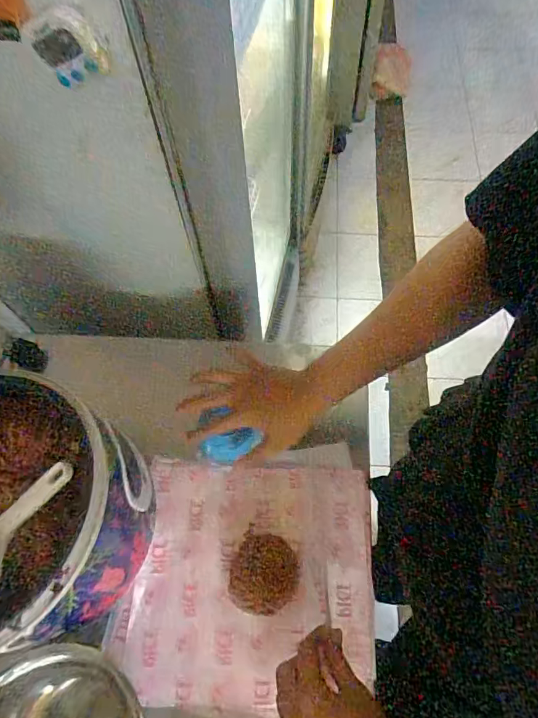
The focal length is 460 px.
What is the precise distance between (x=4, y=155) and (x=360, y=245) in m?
1.676

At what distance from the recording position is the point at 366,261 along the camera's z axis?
2.061 meters

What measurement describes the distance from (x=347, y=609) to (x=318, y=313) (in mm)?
1387

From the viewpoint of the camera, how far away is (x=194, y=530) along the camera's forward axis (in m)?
0.588

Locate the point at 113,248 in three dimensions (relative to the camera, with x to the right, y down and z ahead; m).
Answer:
(-0.228, -0.163, 0.690)

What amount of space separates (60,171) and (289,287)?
1.190m

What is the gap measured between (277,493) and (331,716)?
0.773 ft

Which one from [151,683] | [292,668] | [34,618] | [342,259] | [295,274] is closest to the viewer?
[34,618]

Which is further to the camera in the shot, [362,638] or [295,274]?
[295,274]

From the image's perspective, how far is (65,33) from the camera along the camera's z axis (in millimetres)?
384

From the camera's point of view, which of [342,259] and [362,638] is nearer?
[362,638]

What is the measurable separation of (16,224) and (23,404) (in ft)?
1.057

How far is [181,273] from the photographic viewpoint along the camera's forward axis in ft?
2.392

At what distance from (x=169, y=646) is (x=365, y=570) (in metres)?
0.240

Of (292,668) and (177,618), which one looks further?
(177,618)

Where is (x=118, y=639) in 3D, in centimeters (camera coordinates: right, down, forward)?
(-17.0, 32.0, 54.0)

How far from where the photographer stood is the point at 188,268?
721mm

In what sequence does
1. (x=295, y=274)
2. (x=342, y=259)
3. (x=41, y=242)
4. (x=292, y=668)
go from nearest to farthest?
(x=292, y=668), (x=41, y=242), (x=295, y=274), (x=342, y=259)

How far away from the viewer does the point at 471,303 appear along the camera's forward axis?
432 mm

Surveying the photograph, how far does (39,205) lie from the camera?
63.1cm

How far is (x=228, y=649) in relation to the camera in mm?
531

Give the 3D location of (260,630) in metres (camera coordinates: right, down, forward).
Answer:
(-0.008, 0.310, 0.536)

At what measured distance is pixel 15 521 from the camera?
1.460 ft
